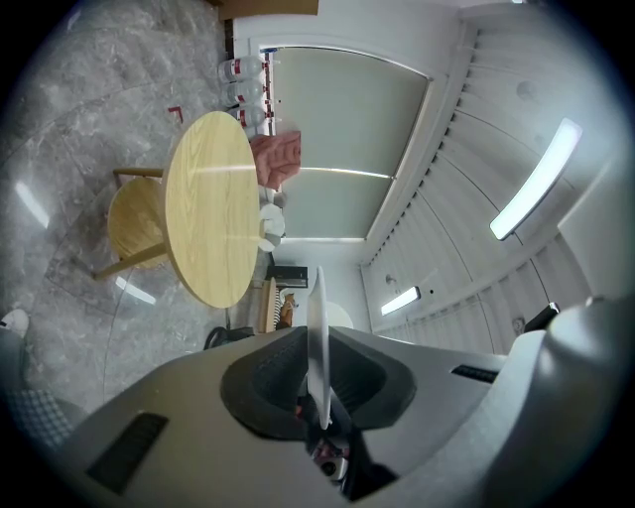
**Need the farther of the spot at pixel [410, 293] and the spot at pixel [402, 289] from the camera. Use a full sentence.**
Of the spot at pixel [410, 293] and the spot at pixel [402, 289], the one with the larger depth is the spot at pixel [402, 289].

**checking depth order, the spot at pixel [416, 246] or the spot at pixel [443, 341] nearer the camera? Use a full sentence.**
In this photo, of the spot at pixel [416, 246] and the spot at pixel [443, 341], the one closer to the camera is the spot at pixel [443, 341].

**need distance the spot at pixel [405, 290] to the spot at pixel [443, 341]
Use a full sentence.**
The spot at pixel [405, 290] and the spot at pixel [443, 341] are 3.8 feet apart.

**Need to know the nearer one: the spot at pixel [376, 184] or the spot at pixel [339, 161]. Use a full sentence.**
Between the spot at pixel [339, 161] and the spot at pixel [376, 184], the nearer to the camera turns out to be the spot at pixel [339, 161].

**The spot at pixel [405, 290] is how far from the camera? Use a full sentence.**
From the lens, the spot at pixel [405, 290] is about 8.4 feet away.

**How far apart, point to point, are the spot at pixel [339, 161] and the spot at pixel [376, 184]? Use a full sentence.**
From the spot at pixel [339, 161] to the spot at pixel [376, 184] it is 2.7 feet.

